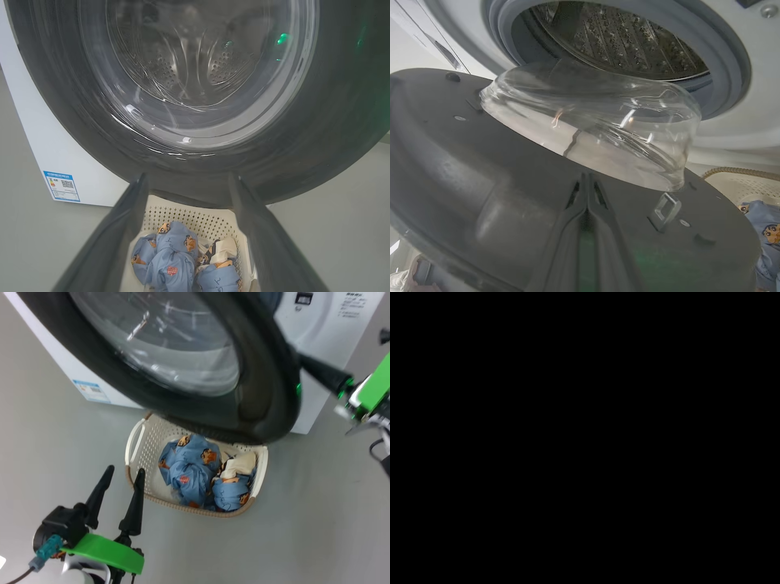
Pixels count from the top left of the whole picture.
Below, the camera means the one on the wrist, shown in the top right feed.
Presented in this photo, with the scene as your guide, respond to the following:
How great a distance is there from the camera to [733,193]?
1.402 feet

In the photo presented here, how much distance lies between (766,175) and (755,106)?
22.4cm

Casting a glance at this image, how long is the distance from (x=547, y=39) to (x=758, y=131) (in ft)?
1.138

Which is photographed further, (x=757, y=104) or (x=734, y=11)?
(x=757, y=104)

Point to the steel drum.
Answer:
[621,40]

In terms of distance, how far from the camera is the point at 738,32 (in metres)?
0.112

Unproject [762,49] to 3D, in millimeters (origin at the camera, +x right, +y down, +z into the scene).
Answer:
(106, -57, 118)

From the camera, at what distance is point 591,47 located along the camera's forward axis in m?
0.394

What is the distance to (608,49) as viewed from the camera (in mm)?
404

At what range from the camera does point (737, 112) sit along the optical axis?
0.729 ft

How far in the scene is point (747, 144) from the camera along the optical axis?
0.947 ft

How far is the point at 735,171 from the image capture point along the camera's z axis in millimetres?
384

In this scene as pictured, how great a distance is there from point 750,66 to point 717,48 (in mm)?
31

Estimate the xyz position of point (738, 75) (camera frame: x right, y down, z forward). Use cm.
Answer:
(11.6, -5.4, 15.1)

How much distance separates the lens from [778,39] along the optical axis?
105 millimetres

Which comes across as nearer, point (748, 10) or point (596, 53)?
point (748, 10)

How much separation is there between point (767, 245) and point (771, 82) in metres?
0.318

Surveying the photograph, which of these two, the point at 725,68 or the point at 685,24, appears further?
the point at 725,68
